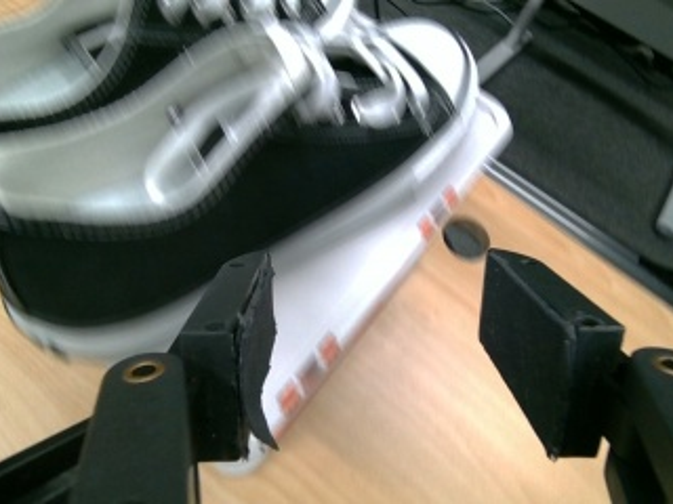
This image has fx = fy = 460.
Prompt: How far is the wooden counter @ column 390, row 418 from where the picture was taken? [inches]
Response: 13.8 inches.

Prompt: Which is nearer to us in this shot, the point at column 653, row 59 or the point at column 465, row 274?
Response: The point at column 465, row 274.

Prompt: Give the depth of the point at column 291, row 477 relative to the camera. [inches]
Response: 12.6 inches.

